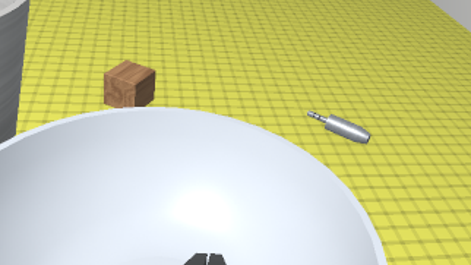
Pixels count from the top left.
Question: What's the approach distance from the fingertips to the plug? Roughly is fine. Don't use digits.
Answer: fifteen centimetres

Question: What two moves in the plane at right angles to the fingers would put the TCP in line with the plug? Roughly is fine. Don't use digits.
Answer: seven centimetres to the right and two centimetres up

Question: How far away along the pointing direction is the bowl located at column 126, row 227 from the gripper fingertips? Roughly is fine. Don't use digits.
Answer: six centimetres

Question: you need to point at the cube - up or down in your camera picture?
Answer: up

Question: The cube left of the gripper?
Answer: yep

